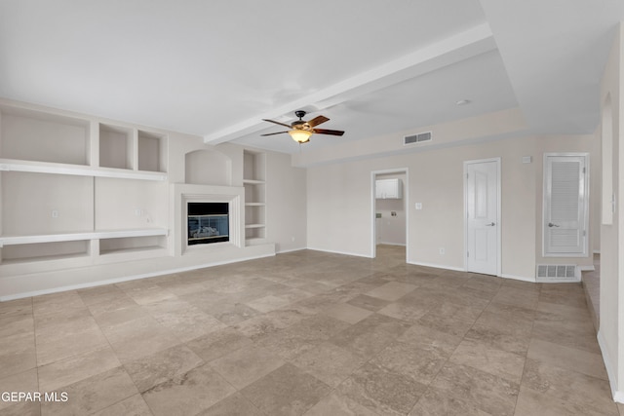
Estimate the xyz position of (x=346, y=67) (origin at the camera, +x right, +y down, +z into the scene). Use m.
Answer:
(0.39, -1.60, 3.12)

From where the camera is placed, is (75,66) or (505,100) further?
(505,100)

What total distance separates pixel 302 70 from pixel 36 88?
3605 mm

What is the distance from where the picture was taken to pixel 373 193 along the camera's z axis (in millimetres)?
6988

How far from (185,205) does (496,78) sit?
5.81 meters

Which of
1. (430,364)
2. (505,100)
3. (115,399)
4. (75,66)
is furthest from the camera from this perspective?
(505,100)

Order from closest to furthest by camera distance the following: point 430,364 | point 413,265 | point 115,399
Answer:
point 115,399, point 430,364, point 413,265

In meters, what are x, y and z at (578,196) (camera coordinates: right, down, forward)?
(4.58, -0.20, 4.71)

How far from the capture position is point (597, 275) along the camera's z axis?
4324 mm

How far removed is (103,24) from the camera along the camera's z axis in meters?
2.41

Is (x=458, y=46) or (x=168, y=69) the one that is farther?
(x=168, y=69)

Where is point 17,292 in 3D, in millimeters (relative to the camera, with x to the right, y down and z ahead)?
(-4321, 1243, 4020)

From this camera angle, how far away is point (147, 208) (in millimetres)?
5766

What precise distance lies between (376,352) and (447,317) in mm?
1276

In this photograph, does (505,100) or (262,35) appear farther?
(505,100)

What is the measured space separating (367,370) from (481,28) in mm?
3034

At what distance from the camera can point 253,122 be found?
4.85 metres

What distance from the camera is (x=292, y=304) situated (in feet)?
12.2

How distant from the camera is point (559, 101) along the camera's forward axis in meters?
3.29

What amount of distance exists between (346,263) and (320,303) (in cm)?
268

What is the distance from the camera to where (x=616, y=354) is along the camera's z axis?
1938 mm

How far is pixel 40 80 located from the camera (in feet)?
11.3

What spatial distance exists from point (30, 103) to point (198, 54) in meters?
3.35
